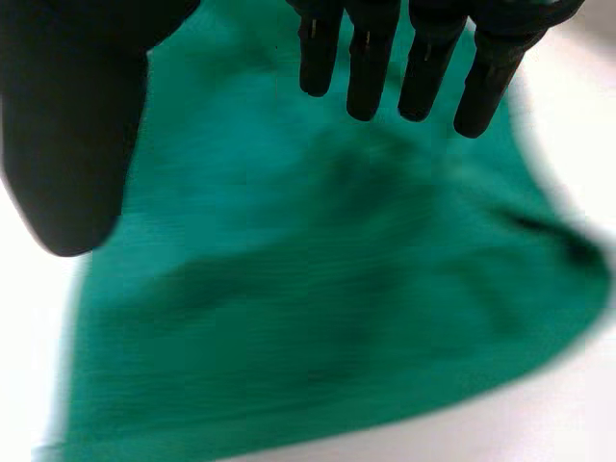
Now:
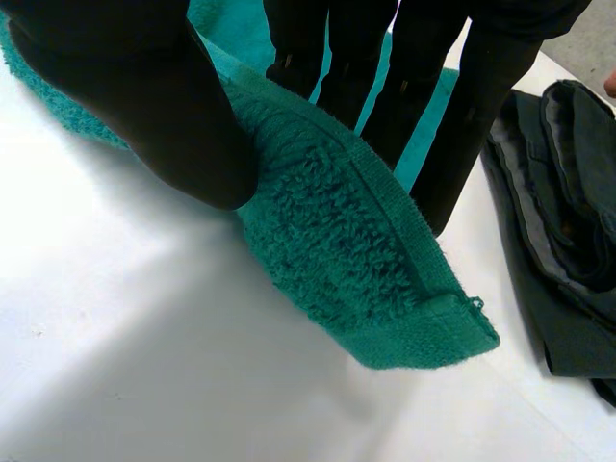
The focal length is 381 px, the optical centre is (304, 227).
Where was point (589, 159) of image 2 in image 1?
out of view
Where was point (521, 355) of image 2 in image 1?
out of view
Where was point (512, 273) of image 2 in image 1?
out of view
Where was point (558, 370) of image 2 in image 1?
out of view
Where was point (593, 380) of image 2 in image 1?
out of view
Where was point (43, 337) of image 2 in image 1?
out of view
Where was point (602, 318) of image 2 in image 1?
out of view
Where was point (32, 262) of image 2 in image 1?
out of view
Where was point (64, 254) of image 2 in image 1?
out of view
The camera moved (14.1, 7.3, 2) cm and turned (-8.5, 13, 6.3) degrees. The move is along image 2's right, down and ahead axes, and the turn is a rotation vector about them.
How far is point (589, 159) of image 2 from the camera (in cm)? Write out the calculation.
In image 1: out of view, so can't triangulate
Estimated depth ≈ 24.5 cm
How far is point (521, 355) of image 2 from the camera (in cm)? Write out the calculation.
In image 1: out of view, so can't triangulate
Estimated depth ≈ 20.1 cm
